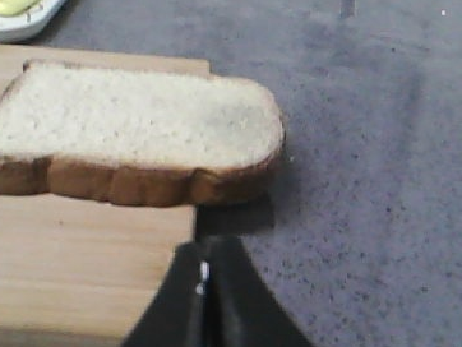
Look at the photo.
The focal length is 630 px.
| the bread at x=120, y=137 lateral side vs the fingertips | Left. |
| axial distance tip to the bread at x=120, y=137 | 16 centimeters. |
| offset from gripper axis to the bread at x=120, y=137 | 4 centimeters left and 4 centimeters down. |
